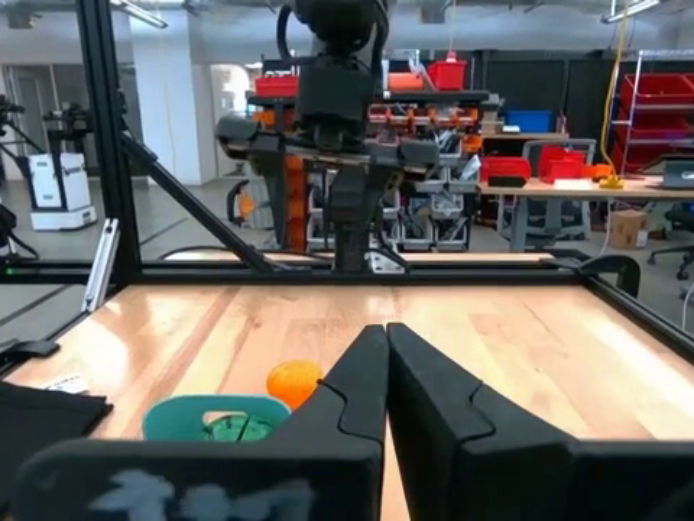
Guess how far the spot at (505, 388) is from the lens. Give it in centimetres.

Approximately 45.5 cm.

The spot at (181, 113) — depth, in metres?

Approximately 4.982 m.

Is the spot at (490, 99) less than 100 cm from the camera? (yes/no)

No.

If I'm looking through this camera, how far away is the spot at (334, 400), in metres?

Approximately 0.067 m.

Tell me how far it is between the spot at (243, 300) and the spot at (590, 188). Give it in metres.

Approximately 2.104 m.

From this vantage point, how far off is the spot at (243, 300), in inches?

Approximately 26.8 in.

